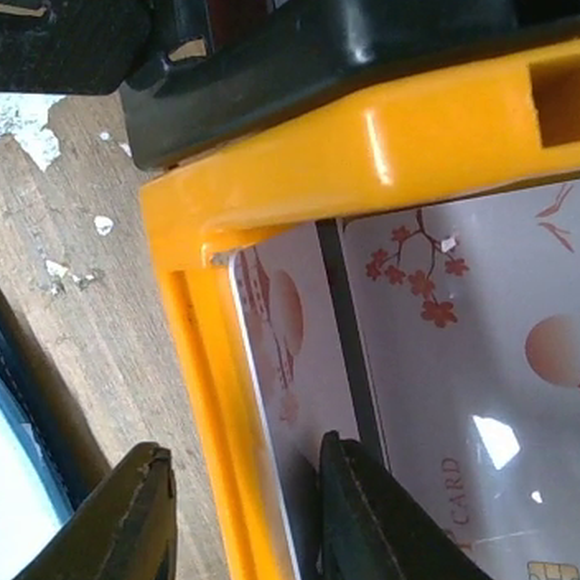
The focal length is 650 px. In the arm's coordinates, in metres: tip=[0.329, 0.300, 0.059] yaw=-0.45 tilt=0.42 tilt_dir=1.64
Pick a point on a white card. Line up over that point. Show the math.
White card: pixel (523, 313)
Going straight down, the gripper lands at: (248, 476)
Gap right in the picture ≈ 0.042 m
Gap up in the picture ≈ 0.021 m
Picture right, in the arm's axes = (cos(yaw), sin(yaw)) = (cos(-0.45), sin(-0.45)) = (0.900, -0.435)
Picture up, in the arm's axes = (-sin(yaw), cos(yaw)) = (0.435, 0.900)
Move = gap right × picture right + gap up × picture up = 0.042 × (0.900, -0.435) + 0.021 × (0.435, 0.900) = (0.047, 0.001) m
New position = tip + move = (0.329, 0.300) + (0.047, 0.001) = (0.376, 0.301) m
Distance to move = √(0.047² + 0.001²) = 0.047 m
Lined up to begin with (within 0.02 m)? 0.047 ≥ 0.02, so no
